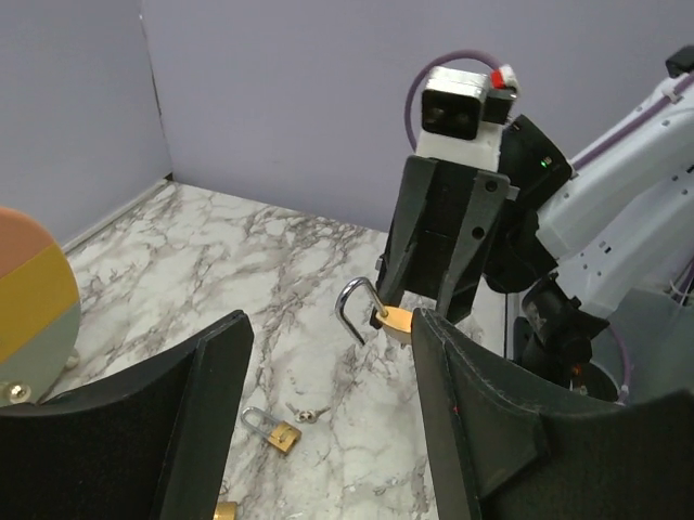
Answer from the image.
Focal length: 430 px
Say the depth of the long-shackled brass padlock at pixel (285, 436).
(1) 8.8 inches
(2) 12.8 inches
(3) 18.7 inches
3
For the next grasp on the long-shackled brass padlock at pixel (285, 436), shift left or shift right?
(1) left
(2) right
1
